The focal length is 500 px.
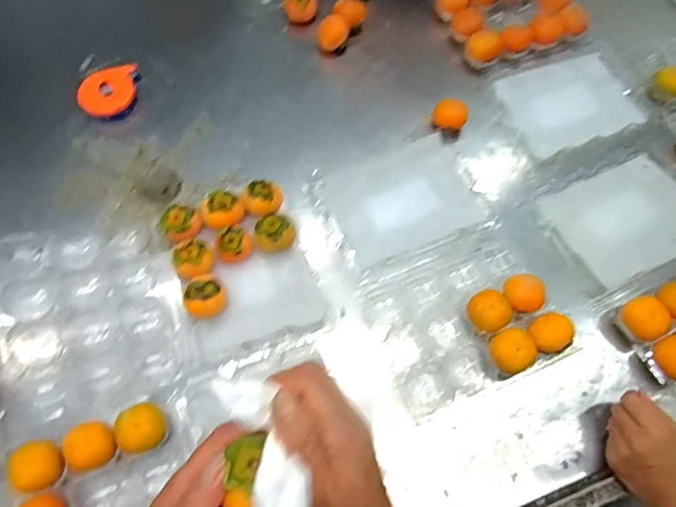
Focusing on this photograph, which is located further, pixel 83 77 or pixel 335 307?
pixel 83 77

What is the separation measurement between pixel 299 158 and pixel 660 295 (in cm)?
50.3

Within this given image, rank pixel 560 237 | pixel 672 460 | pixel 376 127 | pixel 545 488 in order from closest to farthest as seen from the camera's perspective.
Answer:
pixel 672 460, pixel 545 488, pixel 560 237, pixel 376 127

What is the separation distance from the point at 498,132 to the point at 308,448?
1.946 feet

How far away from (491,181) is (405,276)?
19.3 centimetres

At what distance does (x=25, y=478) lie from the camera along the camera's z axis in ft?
1.659

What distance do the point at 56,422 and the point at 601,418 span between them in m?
0.614

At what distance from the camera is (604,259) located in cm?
64.0

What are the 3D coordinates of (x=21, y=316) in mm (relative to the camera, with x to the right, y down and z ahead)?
(-357, 71, 566)

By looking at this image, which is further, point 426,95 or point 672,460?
point 426,95

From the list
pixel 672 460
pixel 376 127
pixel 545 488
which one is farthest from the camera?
pixel 376 127

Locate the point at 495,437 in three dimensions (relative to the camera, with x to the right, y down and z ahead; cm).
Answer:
(18.1, 21.2, 56.9)

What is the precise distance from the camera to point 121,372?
0.566m

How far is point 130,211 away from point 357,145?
328 mm

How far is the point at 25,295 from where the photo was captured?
0.580m

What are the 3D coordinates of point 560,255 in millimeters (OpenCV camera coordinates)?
(292, 2, 652)

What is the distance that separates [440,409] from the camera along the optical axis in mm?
576

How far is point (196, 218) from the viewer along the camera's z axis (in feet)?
2.091

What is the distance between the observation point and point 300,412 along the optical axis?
1.026ft

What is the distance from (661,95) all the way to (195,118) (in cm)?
69.5

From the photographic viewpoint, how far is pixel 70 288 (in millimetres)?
597

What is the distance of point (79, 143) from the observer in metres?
0.720

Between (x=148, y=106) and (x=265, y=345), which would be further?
(x=148, y=106)
